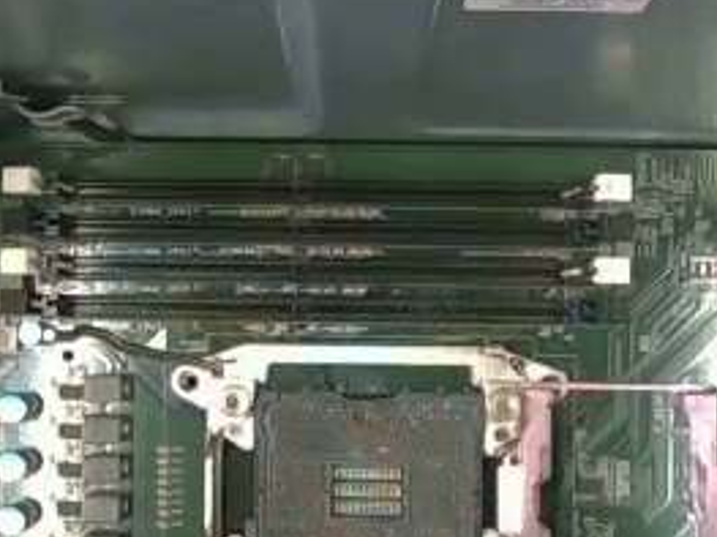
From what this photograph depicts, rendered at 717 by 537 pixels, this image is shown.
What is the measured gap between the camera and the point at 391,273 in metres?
0.28

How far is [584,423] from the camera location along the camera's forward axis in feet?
0.93

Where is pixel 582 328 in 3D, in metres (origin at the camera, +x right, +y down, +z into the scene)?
(0.059, 0.016, 0.285)

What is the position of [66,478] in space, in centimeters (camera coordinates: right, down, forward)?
(-7.7, 5.5, 28.0)

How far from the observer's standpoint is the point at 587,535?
0.922 ft

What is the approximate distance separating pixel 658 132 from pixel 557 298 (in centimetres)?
4.9

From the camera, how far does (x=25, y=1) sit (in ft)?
0.60

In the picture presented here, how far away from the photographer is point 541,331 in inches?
11.19

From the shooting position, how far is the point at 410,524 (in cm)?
27.8

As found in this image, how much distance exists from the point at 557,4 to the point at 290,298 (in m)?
0.12

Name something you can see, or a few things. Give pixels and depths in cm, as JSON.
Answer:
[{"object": "open socket", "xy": [361, 481], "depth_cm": 27.9}]

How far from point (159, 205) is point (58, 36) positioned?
8.5 cm

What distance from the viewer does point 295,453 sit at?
0.28 metres

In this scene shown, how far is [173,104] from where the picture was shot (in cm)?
26.2
